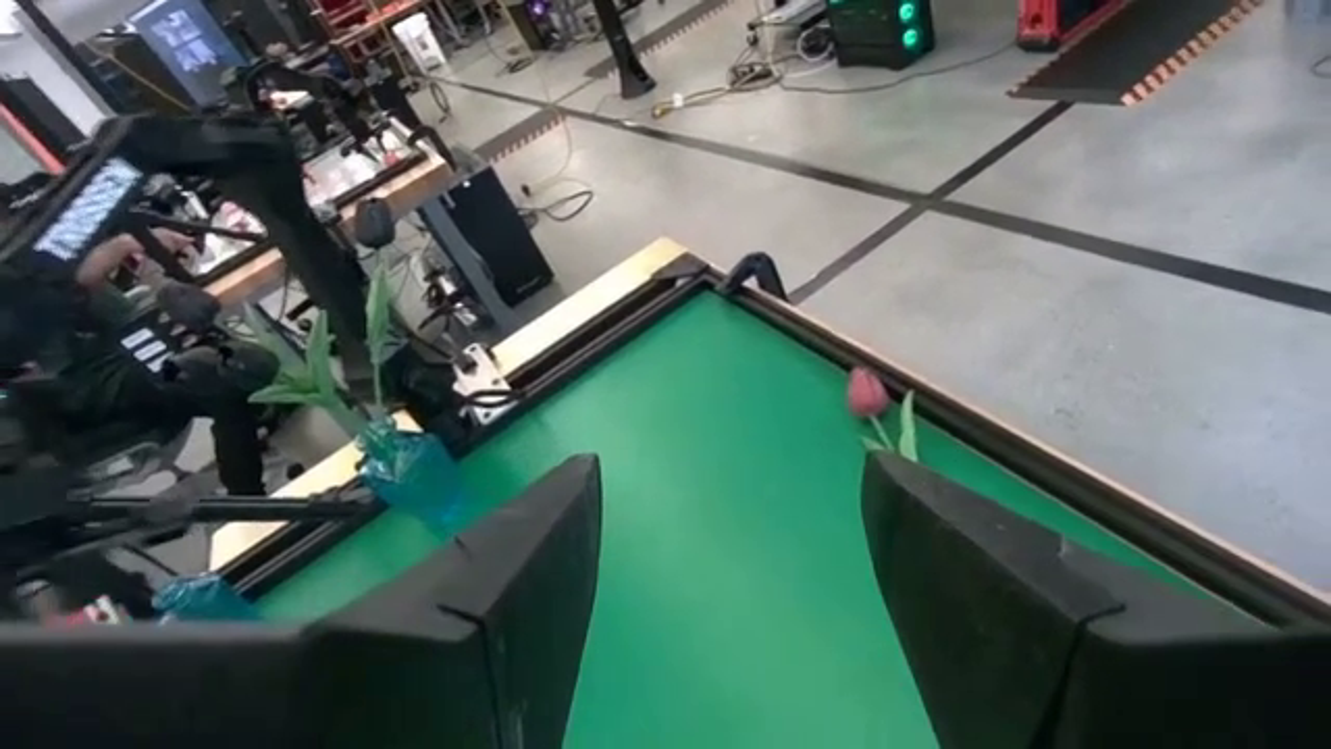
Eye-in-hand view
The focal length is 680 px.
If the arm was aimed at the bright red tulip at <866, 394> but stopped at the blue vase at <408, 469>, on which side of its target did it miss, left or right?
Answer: Left.
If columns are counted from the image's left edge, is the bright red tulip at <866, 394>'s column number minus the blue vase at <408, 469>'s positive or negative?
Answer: Positive.
